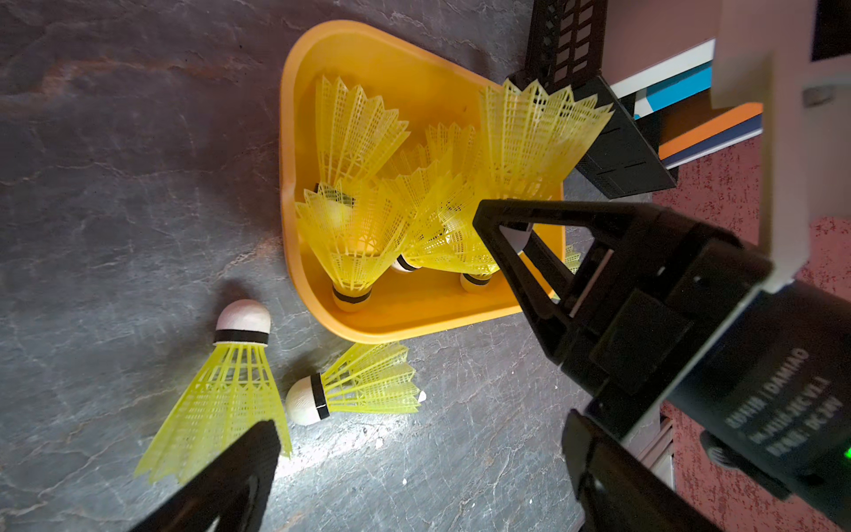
The off-center distance of the orange storage box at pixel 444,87 from the gripper centerline is 1.7 centimeters to the right.
The off-center distance of the yellow-green shuttlecock at pixel 361,134 from the gripper centerline is 3.5 centimeters to the left.
The tool-frame vertical offset from the gripper line to the orange storage box comes out to 9.7 centimeters up.
Counting only the direction the gripper points, the yellow-green shuttlecock at pixel 361,134 is ahead of the jaw tips by 12.7 centimeters.
Only counting the approach direction, the orange storage box is forward of the fingertip plane by 18.1 centimeters.
To aim directly at the yellow-green shuttlecock at pixel 361,134, the end effector must shift, in its own camera frame, up.
